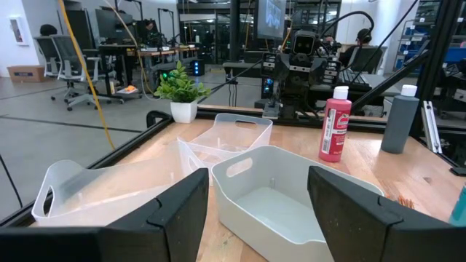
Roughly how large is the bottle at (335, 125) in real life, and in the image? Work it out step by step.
Actual size ≈ 16.2 cm
Endpoints: (330, 161), (341, 86)
Size in pixels = √((341 - 330)² + (161 - 86)²) = 76 px
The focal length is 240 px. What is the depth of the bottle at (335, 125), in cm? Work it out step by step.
Depth = focal length · actual size / size in pixels = 240 · 16.2 / 76 = 51.2 cm
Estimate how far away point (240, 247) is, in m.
0.303
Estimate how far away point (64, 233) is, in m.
0.035
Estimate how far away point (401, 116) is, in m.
0.542
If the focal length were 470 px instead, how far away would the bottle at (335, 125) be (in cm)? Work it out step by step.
Depth = focal length · actual size / size in pixels = 470 · 16.2 / 76 = 100.2 cm
